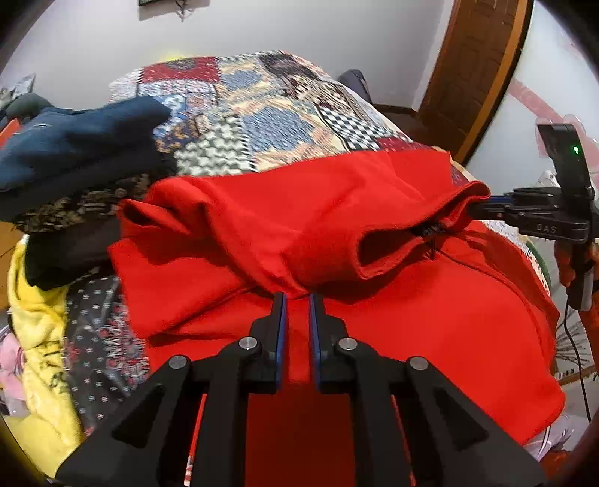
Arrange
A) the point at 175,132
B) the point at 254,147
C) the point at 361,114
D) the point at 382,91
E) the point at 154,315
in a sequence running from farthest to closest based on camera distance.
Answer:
the point at 382,91 > the point at 361,114 > the point at 175,132 > the point at 254,147 > the point at 154,315

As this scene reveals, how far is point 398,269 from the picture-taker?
0.160 meters

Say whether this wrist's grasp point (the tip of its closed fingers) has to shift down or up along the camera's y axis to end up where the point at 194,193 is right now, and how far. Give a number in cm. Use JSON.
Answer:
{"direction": "up", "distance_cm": 6.5}

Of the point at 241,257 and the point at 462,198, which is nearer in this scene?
the point at 241,257

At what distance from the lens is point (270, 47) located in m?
0.996

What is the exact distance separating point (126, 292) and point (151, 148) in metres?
0.143

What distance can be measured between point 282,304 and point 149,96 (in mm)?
224

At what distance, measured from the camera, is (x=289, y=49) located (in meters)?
1.043

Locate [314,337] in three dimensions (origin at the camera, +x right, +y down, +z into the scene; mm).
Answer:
(5, 36, 82)

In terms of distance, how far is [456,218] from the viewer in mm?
174

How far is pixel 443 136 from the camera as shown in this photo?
1.489 metres

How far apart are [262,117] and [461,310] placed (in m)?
0.376

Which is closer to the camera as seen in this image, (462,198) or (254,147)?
(462,198)

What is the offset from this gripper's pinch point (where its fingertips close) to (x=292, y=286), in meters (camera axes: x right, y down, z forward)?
(-0.004, -0.009, 0.001)

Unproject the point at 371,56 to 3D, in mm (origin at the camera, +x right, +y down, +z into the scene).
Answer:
(520, -1362, 1208)

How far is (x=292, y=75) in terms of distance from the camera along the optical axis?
500 mm

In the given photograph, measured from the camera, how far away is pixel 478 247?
198 mm

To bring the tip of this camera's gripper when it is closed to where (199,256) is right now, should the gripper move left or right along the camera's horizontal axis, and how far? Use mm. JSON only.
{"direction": "left", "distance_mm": 68}

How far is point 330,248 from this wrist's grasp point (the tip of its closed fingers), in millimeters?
38

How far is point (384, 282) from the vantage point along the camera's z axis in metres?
0.151

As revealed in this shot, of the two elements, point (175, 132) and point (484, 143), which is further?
point (484, 143)

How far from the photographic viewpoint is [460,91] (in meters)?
1.153

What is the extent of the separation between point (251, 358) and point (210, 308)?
7.1cm

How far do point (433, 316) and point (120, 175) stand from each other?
0.987 feet

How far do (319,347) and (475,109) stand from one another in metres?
1.937

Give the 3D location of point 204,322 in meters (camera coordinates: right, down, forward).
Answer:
(-0.057, 0.048, 0.122)

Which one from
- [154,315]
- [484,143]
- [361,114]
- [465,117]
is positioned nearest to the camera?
[154,315]
